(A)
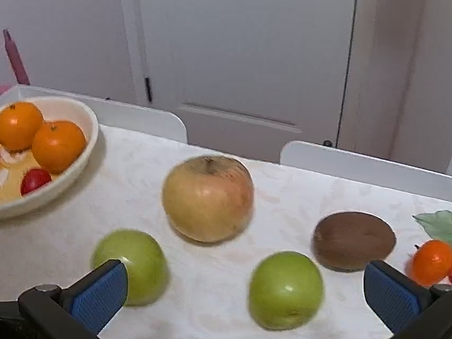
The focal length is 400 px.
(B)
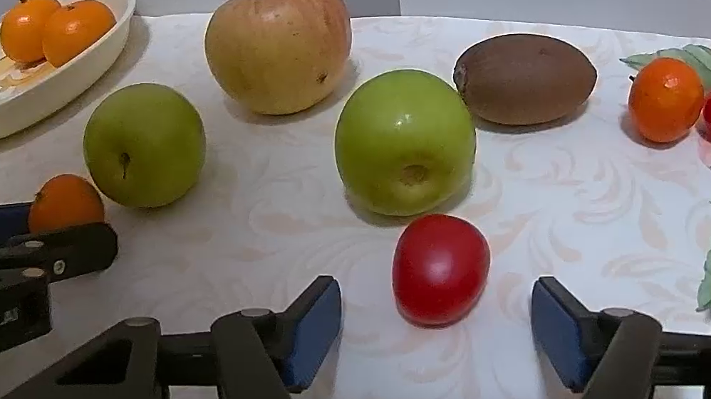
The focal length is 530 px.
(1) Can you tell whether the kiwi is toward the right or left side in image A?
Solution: right
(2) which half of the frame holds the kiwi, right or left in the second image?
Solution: right
